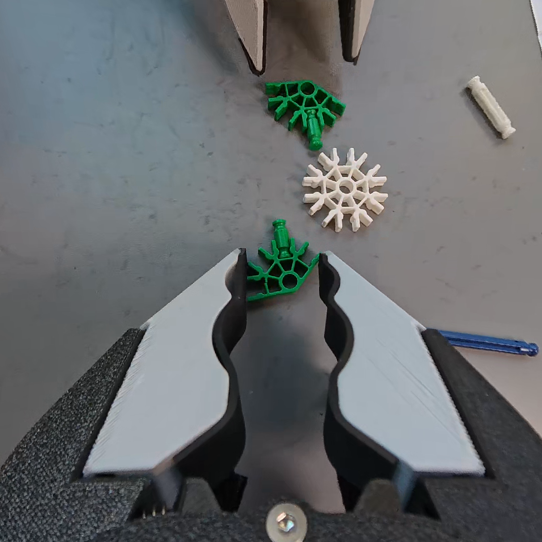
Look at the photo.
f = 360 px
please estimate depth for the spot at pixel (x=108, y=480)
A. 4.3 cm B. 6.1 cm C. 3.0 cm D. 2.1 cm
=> B
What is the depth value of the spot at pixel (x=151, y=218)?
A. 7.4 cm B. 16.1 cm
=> B
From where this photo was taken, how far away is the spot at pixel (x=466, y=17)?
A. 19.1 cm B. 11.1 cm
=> A
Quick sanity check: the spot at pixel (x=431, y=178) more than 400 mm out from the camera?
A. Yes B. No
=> B
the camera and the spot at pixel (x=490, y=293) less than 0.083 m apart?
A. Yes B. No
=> B
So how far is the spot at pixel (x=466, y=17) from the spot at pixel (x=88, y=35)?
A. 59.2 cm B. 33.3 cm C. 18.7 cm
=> C
